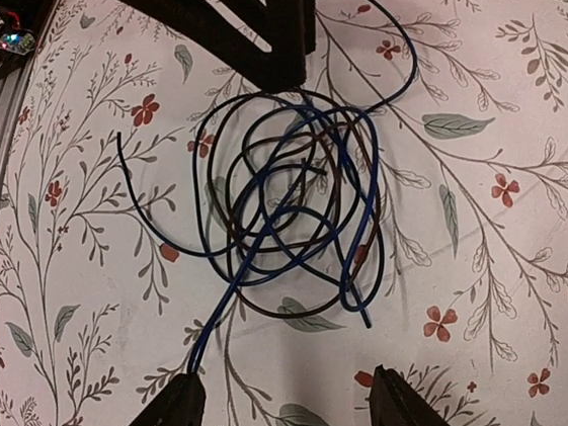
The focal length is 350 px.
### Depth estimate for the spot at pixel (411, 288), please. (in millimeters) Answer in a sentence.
Along the camera's viewing axis, the spot at pixel (411, 288) is 125 millimeters out.

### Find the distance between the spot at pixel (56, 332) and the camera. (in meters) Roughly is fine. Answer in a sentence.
From the viewpoint of this photo, the spot at pixel (56, 332) is 0.15 meters away.

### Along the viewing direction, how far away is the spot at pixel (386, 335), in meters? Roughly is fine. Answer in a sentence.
The estimated depth of the spot at pixel (386, 335) from the camera is 0.12 meters.

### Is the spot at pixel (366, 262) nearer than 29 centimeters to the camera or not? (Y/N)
Y

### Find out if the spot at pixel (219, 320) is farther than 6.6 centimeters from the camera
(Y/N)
Y

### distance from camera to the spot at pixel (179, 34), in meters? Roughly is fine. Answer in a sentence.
In camera coordinates, the spot at pixel (179, 34) has a depth of 0.19 meters.

